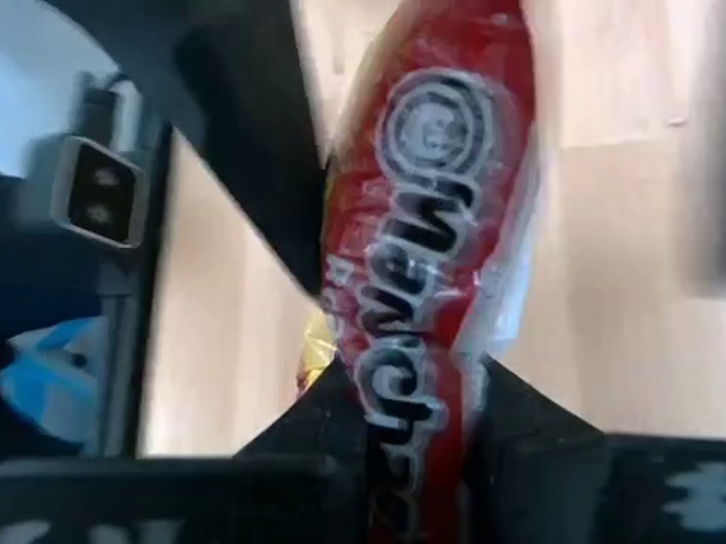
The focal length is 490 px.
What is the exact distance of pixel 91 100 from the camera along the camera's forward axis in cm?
23.1

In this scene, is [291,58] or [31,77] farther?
[31,77]

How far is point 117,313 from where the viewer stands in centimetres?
23.6

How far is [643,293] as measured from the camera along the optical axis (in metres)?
0.181

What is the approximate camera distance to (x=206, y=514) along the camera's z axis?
3.5cm

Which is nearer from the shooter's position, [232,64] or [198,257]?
[232,64]

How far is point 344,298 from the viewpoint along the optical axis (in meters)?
0.072

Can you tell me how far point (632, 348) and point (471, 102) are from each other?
0.149 metres

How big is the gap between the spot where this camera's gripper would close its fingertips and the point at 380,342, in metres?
0.040

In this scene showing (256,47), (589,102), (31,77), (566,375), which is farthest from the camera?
(31,77)

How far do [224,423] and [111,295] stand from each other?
87mm

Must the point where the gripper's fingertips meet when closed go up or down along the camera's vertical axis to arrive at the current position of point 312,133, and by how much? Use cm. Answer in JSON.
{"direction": "up", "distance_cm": 3.9}

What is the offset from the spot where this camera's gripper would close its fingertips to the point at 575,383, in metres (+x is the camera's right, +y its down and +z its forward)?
(0.070, 0.022, 0.071)

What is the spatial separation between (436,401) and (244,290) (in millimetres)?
171

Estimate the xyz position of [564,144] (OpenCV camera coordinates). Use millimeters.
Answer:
(83, -52, 203)

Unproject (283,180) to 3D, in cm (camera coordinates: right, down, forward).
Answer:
(-1.2, -1.4, 7.7)

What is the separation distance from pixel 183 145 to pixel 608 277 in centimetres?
21.4

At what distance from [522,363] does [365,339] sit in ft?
0.435

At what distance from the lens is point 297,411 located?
0.225 ft

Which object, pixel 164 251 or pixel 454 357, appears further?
pixel 164 251

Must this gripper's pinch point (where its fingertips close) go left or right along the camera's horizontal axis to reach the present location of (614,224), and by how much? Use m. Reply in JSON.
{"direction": "right", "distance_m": 0.089}

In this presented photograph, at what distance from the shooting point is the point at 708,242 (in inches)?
7.08

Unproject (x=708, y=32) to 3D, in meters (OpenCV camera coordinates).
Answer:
(0.138, -0.095, 0.198)

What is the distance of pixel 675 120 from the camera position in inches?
7.60

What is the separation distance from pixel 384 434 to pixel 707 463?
0.042 metres

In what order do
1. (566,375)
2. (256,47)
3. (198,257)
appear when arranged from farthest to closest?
1. (198,257)
2. (566,375)
3. (256,47)

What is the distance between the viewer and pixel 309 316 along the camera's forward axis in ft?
0.706
